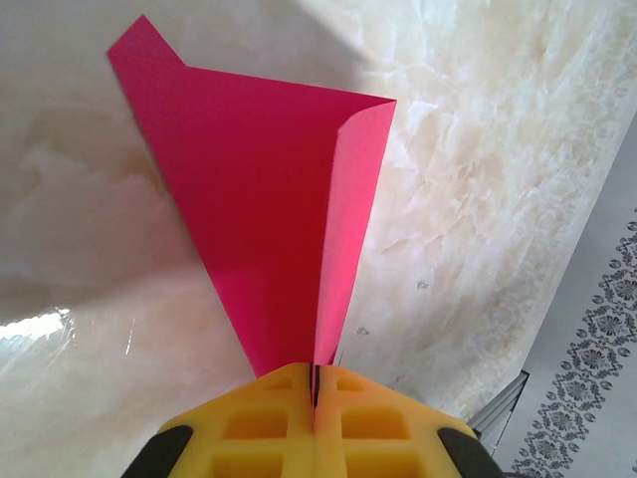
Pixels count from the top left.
I want the one farther from the camera, the spot at pixel 134,453 or the spot at pixel 215,104.
Answer:
The spot at pixel 134,453 is farther.
the spot at pixel 218,130 vs the spot at pixel 357,290, which is further away
Answer:
The spot at pixel 357,290, I'd say.
What is the distance between the camera and the pink paper plane at 269,189?
Answer:
I'd estimate 112 mm.
How far do you reckon the pink paper plane at 269,189 is from the spot at pixel 215,104?
Answer:
About 27 mm apart.
Work out how far the spot at pixel 218,130 is from the spot at pixel 562,405.
Answer:
It's about 741 mm.
